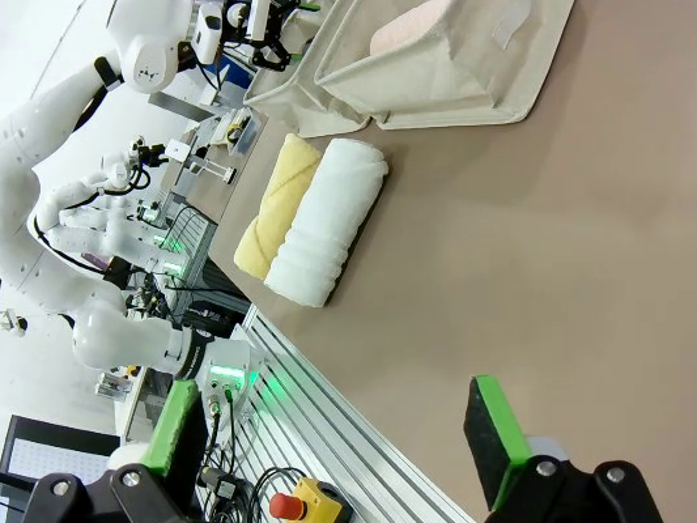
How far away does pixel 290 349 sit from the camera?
0.939m

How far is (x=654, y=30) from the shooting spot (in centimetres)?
31.5

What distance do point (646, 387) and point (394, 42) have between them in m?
0.480

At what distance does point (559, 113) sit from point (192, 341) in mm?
863

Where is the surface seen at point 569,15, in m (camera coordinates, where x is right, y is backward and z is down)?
(0.229, -0.408, -0.256)

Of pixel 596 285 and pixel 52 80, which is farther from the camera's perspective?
pixel 52 80

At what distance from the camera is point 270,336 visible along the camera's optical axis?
103.7 cm

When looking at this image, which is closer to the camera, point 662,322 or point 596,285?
point 662,322

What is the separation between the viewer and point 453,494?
0.330m

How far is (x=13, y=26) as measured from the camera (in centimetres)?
377.7

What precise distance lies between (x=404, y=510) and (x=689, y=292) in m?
0.443

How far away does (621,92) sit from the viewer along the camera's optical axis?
1.085 feet

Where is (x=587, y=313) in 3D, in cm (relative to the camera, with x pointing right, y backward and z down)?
(16.6, -29.9, 3.5)

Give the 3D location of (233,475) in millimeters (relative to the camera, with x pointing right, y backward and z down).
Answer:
(-247, -926, 458)

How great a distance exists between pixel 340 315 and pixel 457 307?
0.596ft

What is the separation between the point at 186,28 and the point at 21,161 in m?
0.340

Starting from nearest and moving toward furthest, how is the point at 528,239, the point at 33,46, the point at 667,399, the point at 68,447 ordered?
the point at 667,399
the point at 528,239
the point at 68,447
the point at 33,46

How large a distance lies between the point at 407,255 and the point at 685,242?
28.8cm

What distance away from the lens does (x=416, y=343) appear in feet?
1.419

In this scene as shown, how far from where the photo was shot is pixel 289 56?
75.4 cm

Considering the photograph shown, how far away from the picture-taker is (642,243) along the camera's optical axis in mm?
281

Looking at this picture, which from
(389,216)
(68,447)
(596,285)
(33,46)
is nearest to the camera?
(596,285)

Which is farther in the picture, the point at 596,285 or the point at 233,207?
the point at 233,207
